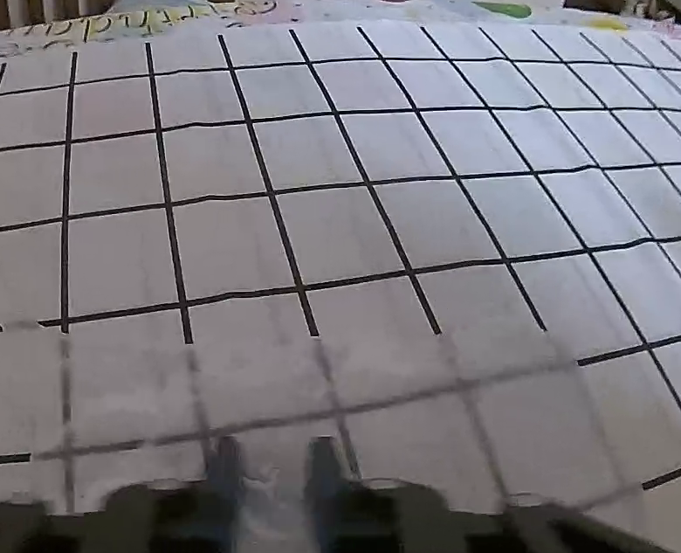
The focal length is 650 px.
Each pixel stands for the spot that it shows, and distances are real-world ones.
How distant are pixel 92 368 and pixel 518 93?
244mm

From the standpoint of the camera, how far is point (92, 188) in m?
0.233

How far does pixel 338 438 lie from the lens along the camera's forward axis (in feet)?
0.575

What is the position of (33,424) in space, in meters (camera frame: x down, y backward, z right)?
(0.041, -0.165, -0.085)

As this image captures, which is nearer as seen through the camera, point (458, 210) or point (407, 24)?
point (458, 210)

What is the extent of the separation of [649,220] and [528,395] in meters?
0.120

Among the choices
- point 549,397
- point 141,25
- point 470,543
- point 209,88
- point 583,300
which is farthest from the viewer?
point 141,25

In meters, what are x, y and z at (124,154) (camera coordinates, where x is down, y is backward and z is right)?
(-0.049, -0.249, -0.086)

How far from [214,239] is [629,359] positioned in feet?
0.489

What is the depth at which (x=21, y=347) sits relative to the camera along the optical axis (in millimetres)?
182

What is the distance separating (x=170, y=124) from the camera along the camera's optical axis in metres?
0.265

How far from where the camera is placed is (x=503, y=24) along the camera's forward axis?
1.231 feet

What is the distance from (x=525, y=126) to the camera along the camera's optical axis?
0.972 ft

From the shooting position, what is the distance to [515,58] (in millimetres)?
344

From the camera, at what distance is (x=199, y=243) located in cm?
22.0

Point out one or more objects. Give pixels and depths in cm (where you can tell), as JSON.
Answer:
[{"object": "checked tablecloth", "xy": [193, 170], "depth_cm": 24.6}, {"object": "clear plastic bag", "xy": [306, 406]}, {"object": "grid-checked tablecloth", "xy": [368, 205], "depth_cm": 24.3}]

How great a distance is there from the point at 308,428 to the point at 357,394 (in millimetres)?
18

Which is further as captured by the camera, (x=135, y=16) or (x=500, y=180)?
(x=135, y=16)
